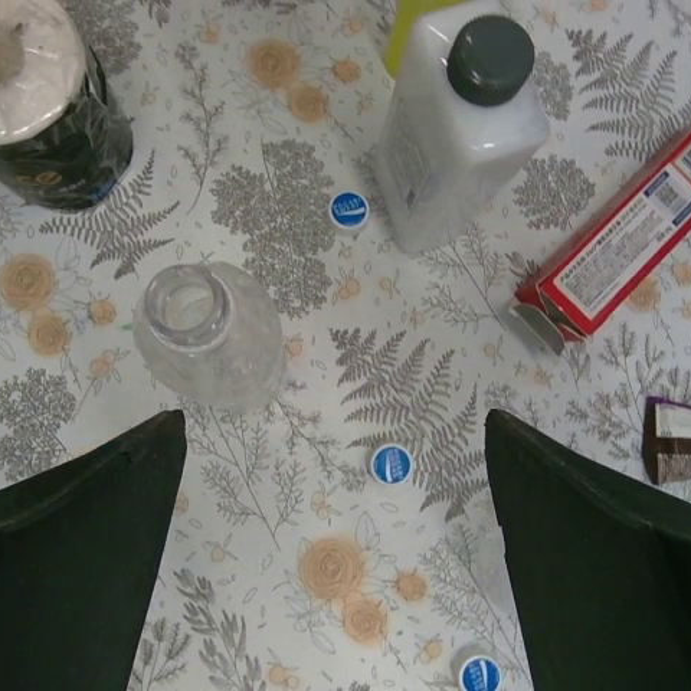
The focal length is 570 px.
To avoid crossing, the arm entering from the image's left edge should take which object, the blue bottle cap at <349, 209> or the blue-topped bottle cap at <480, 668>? the blue bottle cap
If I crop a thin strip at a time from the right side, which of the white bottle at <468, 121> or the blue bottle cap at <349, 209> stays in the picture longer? the blue bottle cap
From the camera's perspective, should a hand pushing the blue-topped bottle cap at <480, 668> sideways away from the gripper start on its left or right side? left
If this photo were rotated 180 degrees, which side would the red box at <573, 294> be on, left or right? left
